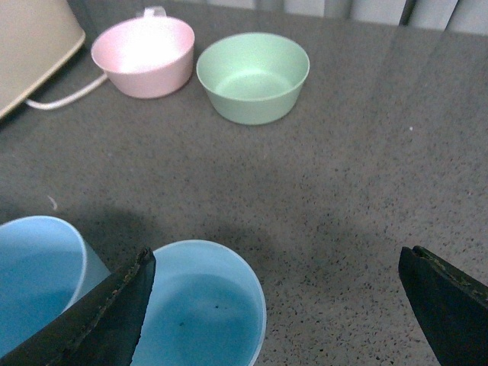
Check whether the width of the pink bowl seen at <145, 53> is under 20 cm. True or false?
true
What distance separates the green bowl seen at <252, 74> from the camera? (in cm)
36.7 cm
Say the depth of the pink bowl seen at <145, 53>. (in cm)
38.7 cm
